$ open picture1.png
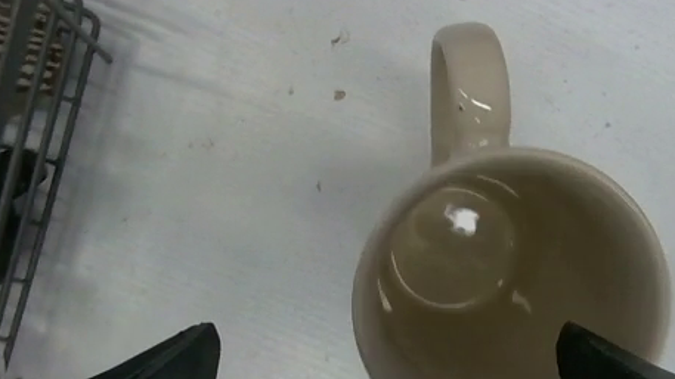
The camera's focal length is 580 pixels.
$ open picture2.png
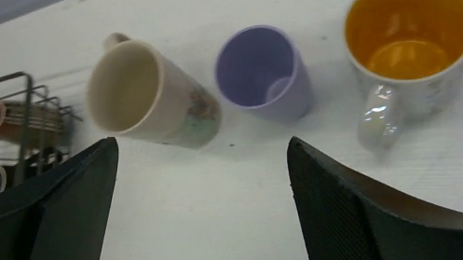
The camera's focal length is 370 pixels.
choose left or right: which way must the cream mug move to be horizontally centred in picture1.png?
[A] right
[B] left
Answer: [B]
